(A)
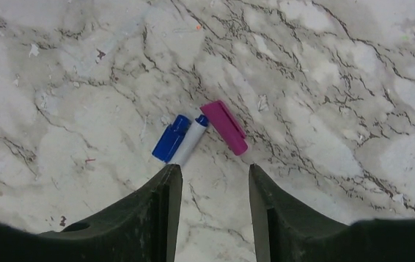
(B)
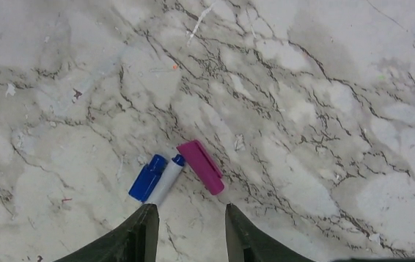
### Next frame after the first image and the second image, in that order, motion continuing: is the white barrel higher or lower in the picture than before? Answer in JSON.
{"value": "lower"}

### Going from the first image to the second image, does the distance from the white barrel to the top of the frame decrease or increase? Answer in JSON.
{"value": "increase"}

